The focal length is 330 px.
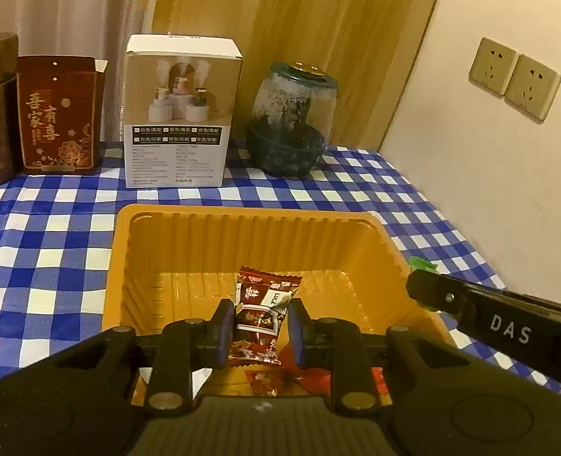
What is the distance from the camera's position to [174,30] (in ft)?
1.318

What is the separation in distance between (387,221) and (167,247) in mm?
340

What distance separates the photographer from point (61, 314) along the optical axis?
239 millimetres

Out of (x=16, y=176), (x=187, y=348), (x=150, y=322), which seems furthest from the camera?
(x=16, y=176)

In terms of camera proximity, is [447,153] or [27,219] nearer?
[27,219]

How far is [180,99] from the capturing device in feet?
1.141

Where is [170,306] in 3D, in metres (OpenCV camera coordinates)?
(-0.101, 0.073, 0.287)

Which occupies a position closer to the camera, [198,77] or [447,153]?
[198,77]

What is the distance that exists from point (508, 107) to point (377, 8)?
0.289 meters

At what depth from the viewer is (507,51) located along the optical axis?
1.298 feet

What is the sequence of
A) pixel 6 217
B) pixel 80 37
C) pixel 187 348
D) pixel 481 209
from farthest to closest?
pixel 80 37
pixel 481 209
pixel 6 217
pixel 187 348

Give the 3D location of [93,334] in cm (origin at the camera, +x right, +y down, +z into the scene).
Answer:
(-15.9, 9.2, 23.8)

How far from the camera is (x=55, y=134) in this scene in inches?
13.26

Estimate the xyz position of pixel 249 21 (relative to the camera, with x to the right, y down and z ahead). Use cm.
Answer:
(-4.4, -31.9, 43.4)

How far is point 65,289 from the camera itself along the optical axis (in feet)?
0.848

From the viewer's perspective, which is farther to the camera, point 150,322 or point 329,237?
point 329,237

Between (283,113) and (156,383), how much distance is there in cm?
42.6

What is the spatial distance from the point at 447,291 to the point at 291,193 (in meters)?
0.346

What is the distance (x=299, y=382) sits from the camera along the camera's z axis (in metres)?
0.250

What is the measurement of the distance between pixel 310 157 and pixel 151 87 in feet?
0.842

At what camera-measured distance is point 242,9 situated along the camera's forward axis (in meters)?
0.417

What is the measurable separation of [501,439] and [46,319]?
0.312 m

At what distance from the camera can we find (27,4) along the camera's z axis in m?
0.734
